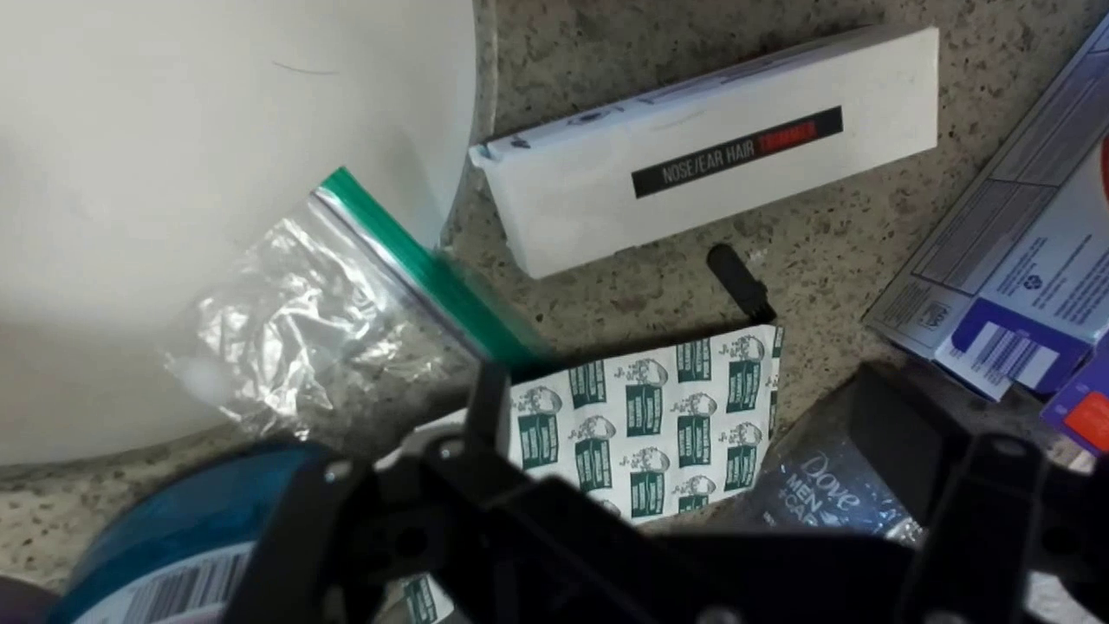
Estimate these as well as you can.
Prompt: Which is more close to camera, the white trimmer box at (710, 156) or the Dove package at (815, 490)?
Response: The white trimmer box is nearer the lens.

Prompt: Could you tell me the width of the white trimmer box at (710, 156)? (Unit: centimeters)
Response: That'd be about 4.6 cm.

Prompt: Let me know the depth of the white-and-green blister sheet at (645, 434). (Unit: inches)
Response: That's 11.2 in.

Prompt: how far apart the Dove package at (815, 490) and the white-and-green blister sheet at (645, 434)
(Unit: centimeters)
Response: Close to 8.5 cm.

